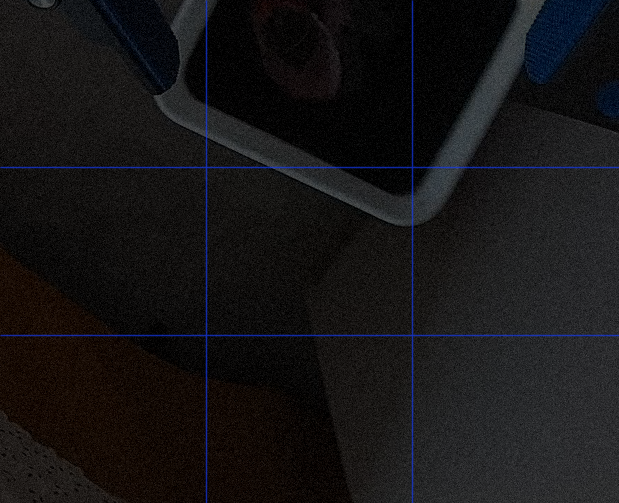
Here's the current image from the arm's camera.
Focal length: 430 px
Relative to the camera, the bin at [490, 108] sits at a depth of 0.254 meters.
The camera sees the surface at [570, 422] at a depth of 0.179 meters.
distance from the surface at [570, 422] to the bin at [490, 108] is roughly 0.200 meters
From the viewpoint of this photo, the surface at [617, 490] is 0.135 meters away.
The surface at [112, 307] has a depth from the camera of 0.623 meters.
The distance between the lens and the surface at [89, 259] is 0.584 meters.
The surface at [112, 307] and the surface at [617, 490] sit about 0.659 meters from each other.
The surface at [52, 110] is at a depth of 0.482 meters.
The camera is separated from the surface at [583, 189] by 0.245 meters.
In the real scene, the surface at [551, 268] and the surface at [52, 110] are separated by 0.589 meters, point to point.
